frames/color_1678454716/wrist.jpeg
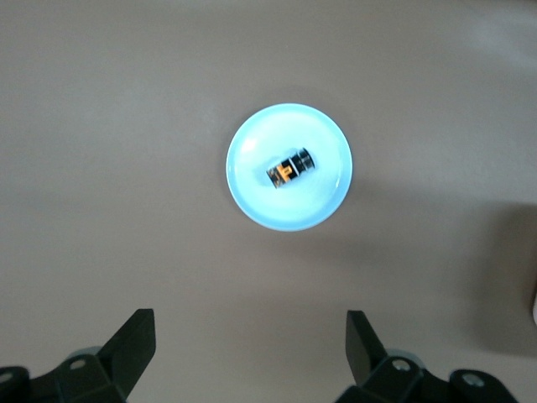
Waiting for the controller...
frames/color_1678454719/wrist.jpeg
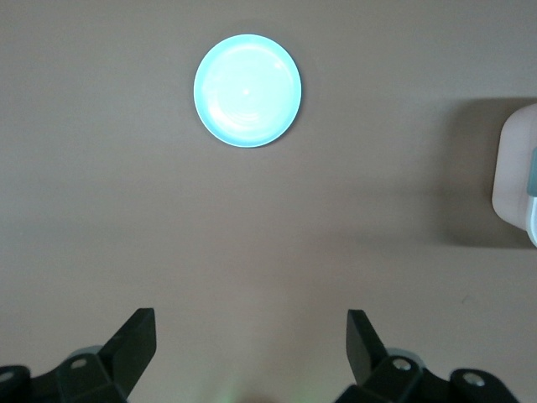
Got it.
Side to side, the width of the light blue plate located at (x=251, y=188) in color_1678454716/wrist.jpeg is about 7.4 inches.
